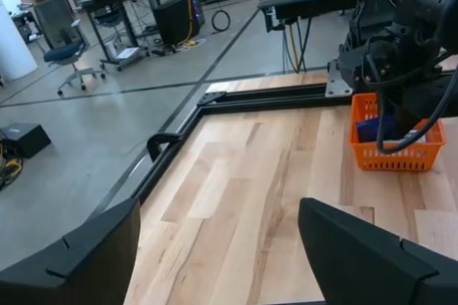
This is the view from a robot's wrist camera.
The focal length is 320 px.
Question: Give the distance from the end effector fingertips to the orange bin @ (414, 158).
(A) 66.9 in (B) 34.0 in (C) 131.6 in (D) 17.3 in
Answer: (D)

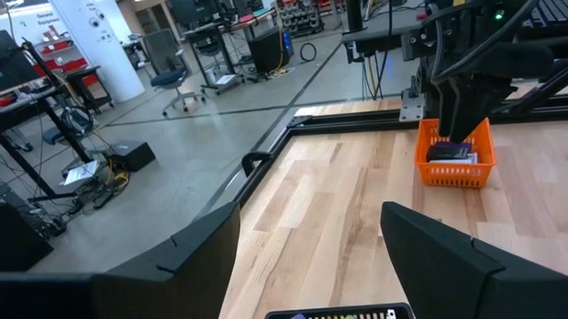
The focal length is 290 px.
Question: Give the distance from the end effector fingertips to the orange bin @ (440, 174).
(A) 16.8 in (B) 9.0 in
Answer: (A)

